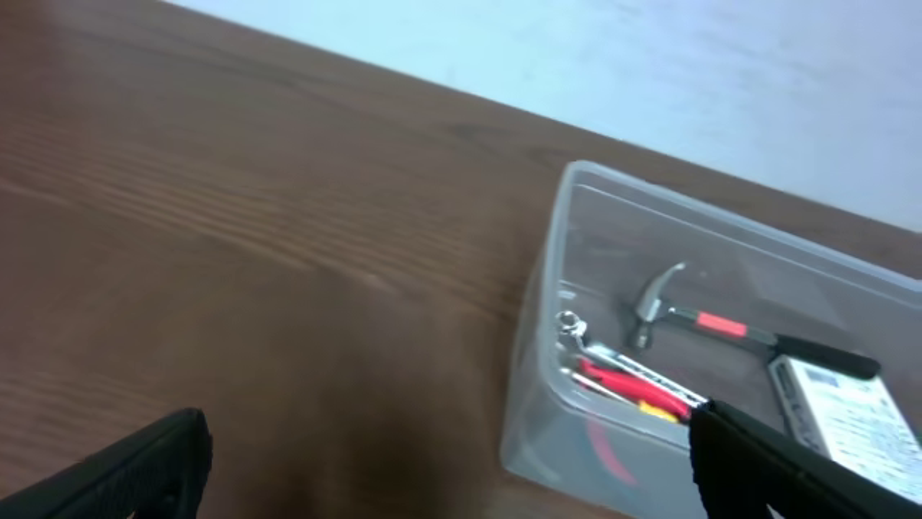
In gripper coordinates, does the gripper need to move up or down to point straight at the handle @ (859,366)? down
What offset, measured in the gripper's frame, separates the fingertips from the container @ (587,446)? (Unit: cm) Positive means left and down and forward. (-5.4, +8.9, +7.6)
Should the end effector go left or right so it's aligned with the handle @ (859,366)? right
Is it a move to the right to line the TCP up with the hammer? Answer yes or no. Yes
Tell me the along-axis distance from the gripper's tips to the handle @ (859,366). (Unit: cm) 18.8
